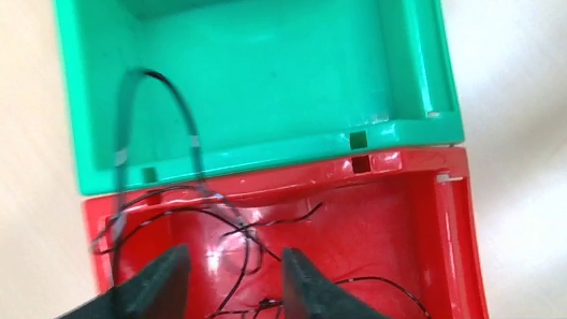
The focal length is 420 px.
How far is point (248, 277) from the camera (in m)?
0.254
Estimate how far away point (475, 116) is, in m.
0.234
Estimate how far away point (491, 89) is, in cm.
23.2
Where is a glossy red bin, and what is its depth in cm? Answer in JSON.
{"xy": [393, 218], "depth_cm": 23.9}
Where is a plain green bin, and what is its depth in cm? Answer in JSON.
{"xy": [303, 52], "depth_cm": 24.6}
